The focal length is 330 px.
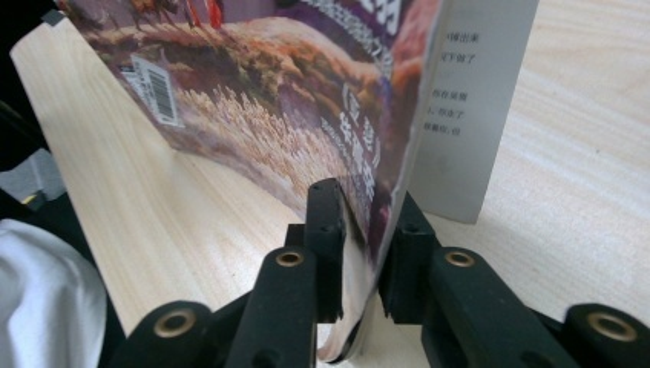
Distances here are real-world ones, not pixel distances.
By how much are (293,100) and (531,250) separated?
10.8 centimetres

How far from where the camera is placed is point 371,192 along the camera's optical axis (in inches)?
2.82

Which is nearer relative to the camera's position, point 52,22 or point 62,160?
point 62,160

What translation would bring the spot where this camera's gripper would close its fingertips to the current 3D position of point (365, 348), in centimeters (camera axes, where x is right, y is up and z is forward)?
(0.8, -5.9, 1.9)

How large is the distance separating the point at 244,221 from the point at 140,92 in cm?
9.4

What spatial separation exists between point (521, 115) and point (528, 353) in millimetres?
141

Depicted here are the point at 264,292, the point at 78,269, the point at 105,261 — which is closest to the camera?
the point at 264,292

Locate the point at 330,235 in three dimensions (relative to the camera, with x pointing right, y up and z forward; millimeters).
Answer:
(1, -12, 74)

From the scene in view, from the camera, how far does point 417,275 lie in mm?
76

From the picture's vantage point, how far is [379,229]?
71mm

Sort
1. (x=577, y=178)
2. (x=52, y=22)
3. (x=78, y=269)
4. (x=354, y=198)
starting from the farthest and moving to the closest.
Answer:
(x=52, y=22) > (x=78, y=269) > (x=577, y=178) > (x=354, y=198)

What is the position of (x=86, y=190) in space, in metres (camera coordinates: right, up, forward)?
(-0.164, -0.005, 0.228)

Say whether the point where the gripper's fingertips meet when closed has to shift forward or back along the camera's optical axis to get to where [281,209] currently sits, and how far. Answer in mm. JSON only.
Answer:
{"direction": "forward", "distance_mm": 62}

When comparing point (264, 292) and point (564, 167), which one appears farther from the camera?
point (564, 167)

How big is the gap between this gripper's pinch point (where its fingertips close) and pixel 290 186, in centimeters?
4.8

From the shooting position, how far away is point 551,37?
0.577 feet

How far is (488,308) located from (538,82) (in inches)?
6.02

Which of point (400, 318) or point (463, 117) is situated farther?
point (463, 117)

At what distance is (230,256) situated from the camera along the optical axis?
0.557 feet

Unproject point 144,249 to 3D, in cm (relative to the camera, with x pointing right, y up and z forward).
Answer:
(-10.2, -3.7, 18.8)

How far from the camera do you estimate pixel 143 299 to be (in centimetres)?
17.2

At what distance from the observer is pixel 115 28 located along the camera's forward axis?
5.89 inches

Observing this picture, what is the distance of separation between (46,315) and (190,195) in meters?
0.117

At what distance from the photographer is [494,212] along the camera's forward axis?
141 mm

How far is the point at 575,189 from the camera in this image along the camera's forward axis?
0.445 ft

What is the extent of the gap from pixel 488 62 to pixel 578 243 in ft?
0.265

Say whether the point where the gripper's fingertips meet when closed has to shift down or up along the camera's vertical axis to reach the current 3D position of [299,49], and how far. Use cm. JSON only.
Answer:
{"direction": "up", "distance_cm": 3.8}
